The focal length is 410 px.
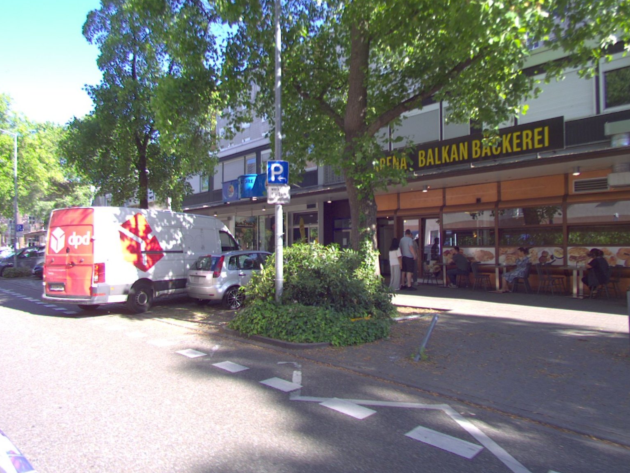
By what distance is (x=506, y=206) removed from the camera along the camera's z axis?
1271cm

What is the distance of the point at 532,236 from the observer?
14402mm

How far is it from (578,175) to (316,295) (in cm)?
891

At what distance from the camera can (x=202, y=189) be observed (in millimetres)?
26564

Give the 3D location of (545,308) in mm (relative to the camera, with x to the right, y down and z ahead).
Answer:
(5340, 1622, 9432)

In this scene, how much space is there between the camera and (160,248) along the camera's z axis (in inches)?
420

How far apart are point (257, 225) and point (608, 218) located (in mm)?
15466

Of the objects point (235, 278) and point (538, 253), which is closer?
point (235, 278)

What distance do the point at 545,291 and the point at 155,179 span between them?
16.6 meters

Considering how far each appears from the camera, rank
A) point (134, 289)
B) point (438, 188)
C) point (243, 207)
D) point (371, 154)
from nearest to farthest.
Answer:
point (371, 154) → point (134, 289) → point (438, 188) → point (243, 207)

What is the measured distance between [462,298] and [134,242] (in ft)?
28.5

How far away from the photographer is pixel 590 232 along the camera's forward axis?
13.2 meters

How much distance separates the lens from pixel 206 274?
1019cm

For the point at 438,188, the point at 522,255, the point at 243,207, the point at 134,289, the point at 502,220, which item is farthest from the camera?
the point at 243,207

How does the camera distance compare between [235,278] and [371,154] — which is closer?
[371,154]

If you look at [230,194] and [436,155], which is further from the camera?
[230,194]

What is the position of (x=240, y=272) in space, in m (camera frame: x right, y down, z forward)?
(-1.91, 0.89, 10.43)

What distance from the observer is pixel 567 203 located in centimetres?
1153

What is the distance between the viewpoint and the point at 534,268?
12.1 m

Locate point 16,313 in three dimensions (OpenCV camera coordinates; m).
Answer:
(-7.64, 1.91, 10.51)

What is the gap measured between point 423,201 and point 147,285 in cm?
977

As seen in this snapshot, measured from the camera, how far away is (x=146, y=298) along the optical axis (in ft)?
33.5

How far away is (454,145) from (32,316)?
12.0m
